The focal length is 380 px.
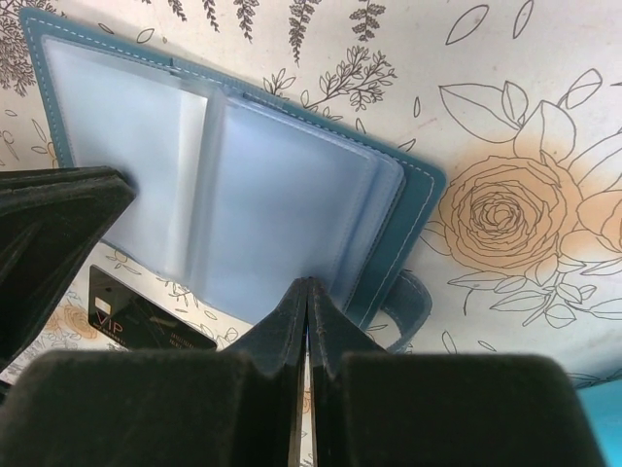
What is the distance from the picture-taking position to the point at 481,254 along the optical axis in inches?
5.08

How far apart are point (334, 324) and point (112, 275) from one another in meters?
0.162

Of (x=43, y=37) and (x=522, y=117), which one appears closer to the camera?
(x=522, y=117)

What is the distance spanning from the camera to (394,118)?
11.9 centimetres

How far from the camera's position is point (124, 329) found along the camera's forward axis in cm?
22.9

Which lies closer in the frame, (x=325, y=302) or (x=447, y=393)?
(x=447, y=393)

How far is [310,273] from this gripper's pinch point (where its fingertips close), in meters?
0.006

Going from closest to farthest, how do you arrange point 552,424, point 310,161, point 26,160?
point 552,424 → point 310,161 → point 26,160

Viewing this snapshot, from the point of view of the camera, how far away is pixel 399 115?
118mm

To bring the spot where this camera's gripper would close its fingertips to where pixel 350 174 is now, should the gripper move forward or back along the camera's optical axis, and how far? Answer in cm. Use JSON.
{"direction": "back", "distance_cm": 2.3}

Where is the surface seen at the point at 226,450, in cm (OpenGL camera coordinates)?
(-0.7, -1.7, -3.0)

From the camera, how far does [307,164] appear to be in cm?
13.0

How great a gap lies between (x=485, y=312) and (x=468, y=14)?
97mm

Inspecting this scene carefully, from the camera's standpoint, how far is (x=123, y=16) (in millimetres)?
137

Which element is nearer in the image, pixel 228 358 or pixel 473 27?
pixel 228 358

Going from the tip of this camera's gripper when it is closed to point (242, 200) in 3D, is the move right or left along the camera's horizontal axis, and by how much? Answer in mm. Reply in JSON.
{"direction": "left", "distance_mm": 25}

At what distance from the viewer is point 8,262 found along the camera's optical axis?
133mm

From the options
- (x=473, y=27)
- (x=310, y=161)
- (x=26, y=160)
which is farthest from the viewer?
(x=26, y=160)

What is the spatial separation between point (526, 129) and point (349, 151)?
51 millimetres

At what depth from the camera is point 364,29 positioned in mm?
111

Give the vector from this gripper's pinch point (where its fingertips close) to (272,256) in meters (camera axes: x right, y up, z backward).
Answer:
(-0.014, 0.012, -0.003)

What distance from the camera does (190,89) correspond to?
134 mm

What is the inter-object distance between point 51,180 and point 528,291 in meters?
0.176

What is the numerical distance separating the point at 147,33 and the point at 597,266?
0.171m

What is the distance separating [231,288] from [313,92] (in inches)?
3.57

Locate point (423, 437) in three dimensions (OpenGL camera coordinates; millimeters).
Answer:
(9, -16, -29)

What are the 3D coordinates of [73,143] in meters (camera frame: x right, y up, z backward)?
(-0.105, 0.041, -0.166)
